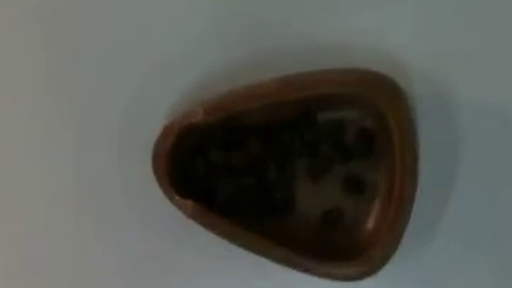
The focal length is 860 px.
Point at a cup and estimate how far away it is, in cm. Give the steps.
Location: (291, 170)
Endpoints: (153, 174), (417, 174)
Apparent size = 417 − 153 = 264 px
True size ≈ 9.3 cm
Depth = focal length × true size / apparent size = 860 × 9.3 / 264 = 30.3 cm
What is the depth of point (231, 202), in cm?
31.2
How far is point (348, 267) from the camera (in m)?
0.301
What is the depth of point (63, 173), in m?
0.328
